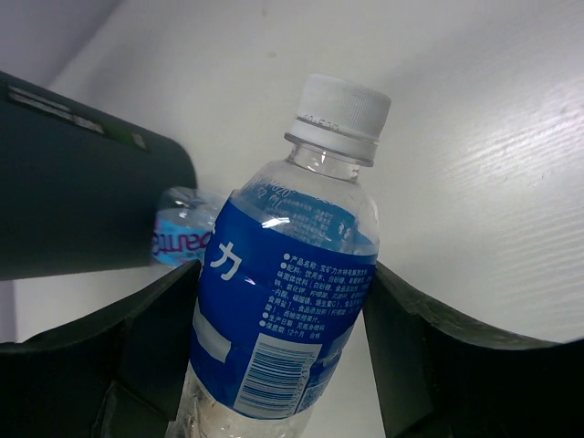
**Tell which is farther away: the point at (x=131, y=62) or the point at (x=208, y=368).**
the point at (x=131, y=62)

**Tell which is farther away: the point at (x=225, y=76) or the point at (x=566, y=145).**
the point at (x=225, y=76)

**Tell which is farther away: the point at (x=111, y=380) or the point at (x=119, y=245).**
the point at (x=119, y=245)

**Q: distance between the point at (x=119, y=245) and the point at (x=111, y=380)? No need to be exact.**
around 291 mm

**What depth does the camera see the point at (x=515, y=79) at? No need to be exact.**
around 234 mm

